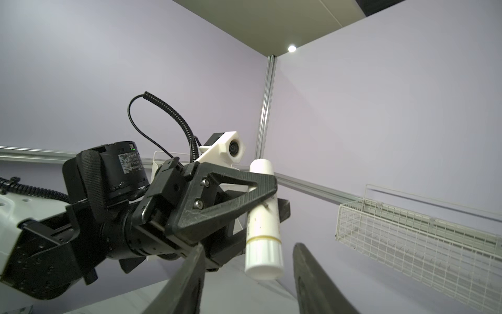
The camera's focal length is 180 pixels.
1. Tell me the distance from the viewpoint to the tube at pixel (263, 225). In inches, please. A rough figure will do. Don't use digits.
Five inches
